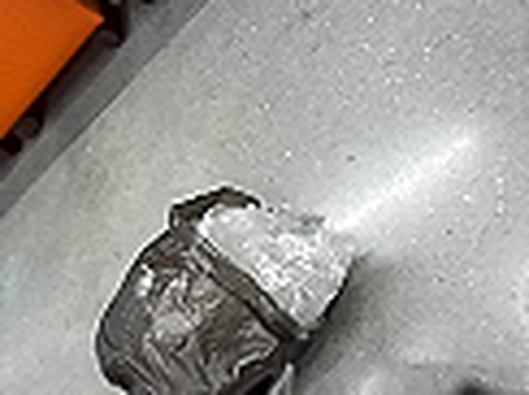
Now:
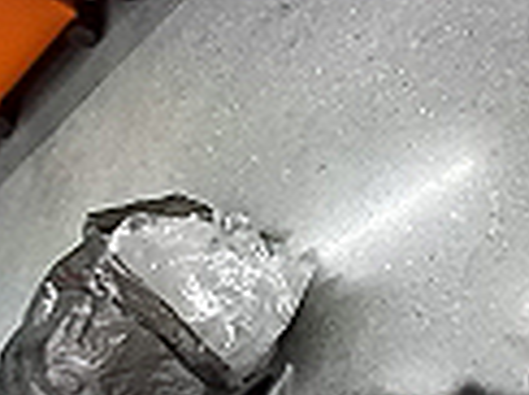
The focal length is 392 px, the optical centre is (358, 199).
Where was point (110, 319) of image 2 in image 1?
[206, 289]
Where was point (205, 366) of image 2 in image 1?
[279, 324]
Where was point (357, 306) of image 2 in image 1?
[389, 274]
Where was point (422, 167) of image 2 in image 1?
[439, 158]
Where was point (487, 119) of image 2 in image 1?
[493, 117]
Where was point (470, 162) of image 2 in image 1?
[479, 154]
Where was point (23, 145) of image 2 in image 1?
[54, 143]
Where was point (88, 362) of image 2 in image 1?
[189, 323]
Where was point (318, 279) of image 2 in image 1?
[357, 254]
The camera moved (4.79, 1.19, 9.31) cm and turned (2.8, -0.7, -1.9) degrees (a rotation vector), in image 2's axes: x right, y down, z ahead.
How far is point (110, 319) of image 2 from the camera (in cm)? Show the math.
In image 1: (206, 289)
Lens distortion: small
Corrected for the turn = (206, 289) rotated by (-2.8, 0.7, 1.9) degrees = (206, 304)
Parallax in x = 206 - 110 = 96 px
Pixels from centre = 206 - 358 = -152 px
Depth = (focal length * move right - pixels from centre * move ahead) / parallax = (392 * 4.79 - (-152) * 9.31) / 96 = (1877.68 - (-1415.12)) / 96 = 3292.8 / 96 = 34.3 cm
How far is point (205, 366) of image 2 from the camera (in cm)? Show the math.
In image 1: (279, 324)
Lens distortion: small
Corrected for the turn = (279, 324) rotated by (-2.8, 0.7, 1.9) degrees = (278, 342)
Parallax in x = 278 - 205 = 73 px
Pixels from centre = 278 - 358 = -80 px
Depth = (focal length * move right - pixels from centre * move ahead) / parallax = (392 * 4.79 - (-80) * 9.31) / 73 = (1877.68 - (-744.8)) / 73 = 2622.48 / 73 = 35.9 cm
